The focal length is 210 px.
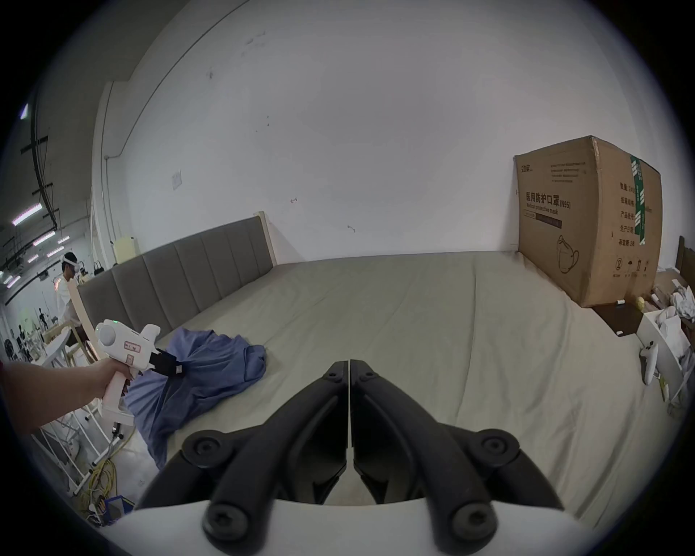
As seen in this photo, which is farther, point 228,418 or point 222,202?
point 222,202

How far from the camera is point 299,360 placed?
434mm

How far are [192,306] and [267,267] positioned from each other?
1.895 ft

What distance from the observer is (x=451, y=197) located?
882 millimetres

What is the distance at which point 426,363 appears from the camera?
1.180 ft

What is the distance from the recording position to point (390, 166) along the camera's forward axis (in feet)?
3.019

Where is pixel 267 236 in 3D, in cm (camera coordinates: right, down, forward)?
(-53.9, -27.9, 130.1)

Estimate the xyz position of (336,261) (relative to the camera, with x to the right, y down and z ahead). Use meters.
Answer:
(-0.063, -0.095, 1.156)

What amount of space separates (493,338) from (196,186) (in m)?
2.196

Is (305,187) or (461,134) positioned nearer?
(461,134)

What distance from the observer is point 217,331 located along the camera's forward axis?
2.024 feet

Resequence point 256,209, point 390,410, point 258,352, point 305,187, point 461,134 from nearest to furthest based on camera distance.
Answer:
1. point 390,410
2. point 258,352
3. point 461,134
4. point 305,187
5. point 256,209

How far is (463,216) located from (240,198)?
1441 millimetres

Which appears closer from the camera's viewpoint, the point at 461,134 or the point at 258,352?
the point at 258,352

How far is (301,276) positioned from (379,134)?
830mm

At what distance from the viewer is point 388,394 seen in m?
0.075

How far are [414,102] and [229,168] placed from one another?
130.8 cm

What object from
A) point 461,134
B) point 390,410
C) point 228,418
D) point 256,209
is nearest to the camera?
point 390,410

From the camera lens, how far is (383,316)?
0.547 metres

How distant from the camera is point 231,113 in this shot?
1033 mm

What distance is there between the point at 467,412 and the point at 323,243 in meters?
1.116

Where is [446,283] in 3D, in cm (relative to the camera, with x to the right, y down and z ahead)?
(34.1, 1.7, 65.8)

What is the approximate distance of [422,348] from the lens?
1.320 ft
